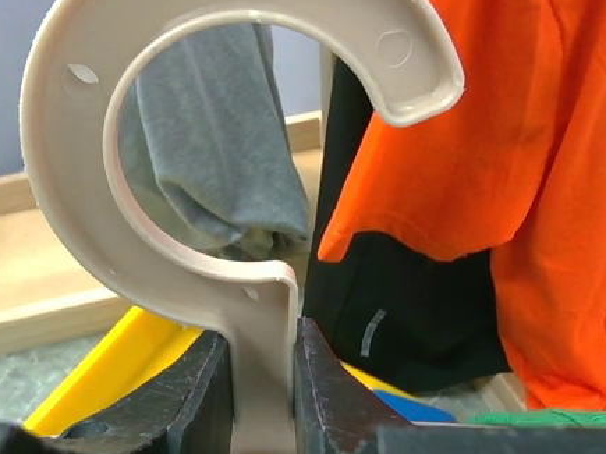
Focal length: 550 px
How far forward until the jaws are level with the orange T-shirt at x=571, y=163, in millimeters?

~164 mm

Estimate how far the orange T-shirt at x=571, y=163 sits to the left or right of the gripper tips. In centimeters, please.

17.0 cm right

